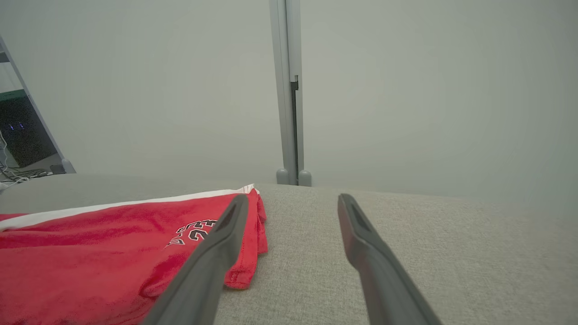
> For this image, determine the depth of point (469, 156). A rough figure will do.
54 cm
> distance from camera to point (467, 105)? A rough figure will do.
49 cm
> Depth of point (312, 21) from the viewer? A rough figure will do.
49 cm
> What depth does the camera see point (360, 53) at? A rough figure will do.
50 cm
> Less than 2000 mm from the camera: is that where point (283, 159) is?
Yes
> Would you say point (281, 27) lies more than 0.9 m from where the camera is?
No
